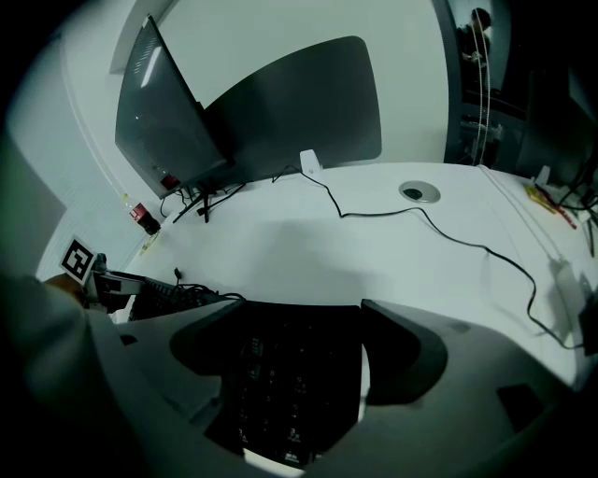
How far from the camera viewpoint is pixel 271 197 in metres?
0.311

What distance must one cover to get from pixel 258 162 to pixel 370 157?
285 mm

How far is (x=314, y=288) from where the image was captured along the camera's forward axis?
14.0cm

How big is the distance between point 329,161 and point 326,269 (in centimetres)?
25.3

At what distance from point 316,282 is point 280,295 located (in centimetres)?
4.1

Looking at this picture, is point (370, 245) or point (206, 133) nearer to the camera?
point (370, 245)

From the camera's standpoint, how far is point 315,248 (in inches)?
6.85

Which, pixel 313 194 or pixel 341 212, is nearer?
pixel 341 212

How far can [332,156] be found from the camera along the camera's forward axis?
28.5 cm

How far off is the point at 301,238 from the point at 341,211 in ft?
0.241

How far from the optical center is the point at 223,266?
203 mm

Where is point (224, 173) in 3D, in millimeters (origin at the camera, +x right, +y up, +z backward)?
(-256, 210, -424)

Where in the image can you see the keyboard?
(279, 374)

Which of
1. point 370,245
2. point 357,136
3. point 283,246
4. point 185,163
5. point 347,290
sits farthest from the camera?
point 185,163

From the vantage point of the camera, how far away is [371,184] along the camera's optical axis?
0.757 feet

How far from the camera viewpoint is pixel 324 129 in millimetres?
244

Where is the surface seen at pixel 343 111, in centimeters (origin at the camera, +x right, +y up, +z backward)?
(7.9, 22.8, -20.6)

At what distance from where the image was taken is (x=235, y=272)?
188 mm
